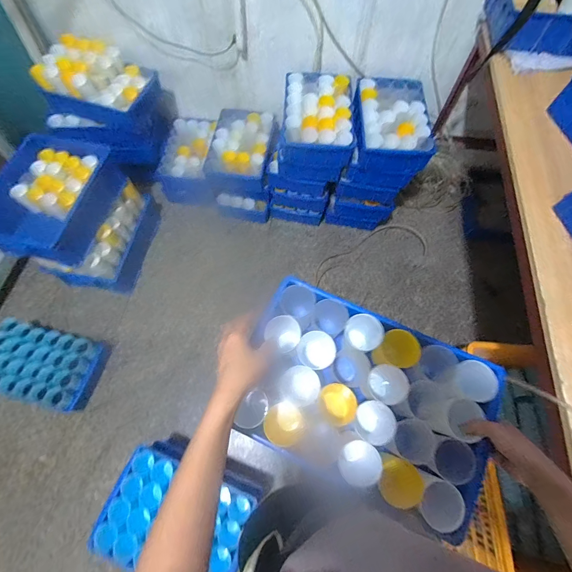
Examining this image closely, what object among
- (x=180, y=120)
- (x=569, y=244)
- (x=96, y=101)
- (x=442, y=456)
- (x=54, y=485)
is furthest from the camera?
(x=180, y=120)

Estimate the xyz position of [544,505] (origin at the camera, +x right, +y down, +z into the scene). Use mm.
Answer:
(344, 293, 410)

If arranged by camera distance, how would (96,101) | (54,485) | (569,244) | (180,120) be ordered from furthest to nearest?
(180,120)
(96,101)
(54,485)
(569,244)

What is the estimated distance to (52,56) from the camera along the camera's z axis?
131.3 centimetres

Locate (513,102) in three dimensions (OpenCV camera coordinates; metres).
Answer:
(0.646, -0.522, 0.875)

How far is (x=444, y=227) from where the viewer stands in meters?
1.593

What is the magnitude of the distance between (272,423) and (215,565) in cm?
60.2

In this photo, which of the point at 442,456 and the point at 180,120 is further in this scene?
the point at 180,120

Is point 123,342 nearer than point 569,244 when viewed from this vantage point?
No

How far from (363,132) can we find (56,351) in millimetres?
1475

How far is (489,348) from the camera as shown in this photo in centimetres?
101.1

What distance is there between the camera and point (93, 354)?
1225 millimetres

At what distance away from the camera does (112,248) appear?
128.8cm

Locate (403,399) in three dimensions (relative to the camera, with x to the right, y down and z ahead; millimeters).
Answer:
(193, 185, 503)

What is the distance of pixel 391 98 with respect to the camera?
1.252 meters

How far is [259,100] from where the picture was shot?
59.97 inches

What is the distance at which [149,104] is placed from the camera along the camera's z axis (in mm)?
1412

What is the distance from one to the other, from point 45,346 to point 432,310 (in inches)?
64.92

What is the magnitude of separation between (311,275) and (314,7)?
1054 mm

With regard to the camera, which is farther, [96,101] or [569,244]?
[96,101]

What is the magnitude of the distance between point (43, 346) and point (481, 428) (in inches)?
56.68

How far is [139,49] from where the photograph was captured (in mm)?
1390

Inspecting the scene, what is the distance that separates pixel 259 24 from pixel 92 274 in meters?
1.241
